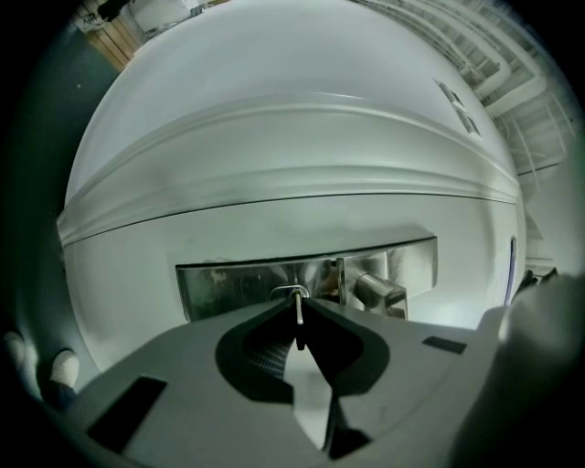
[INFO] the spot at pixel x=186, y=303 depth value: 12.6 centimetres
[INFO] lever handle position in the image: x=378, y=292
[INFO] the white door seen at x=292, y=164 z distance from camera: 13.1 centimetres
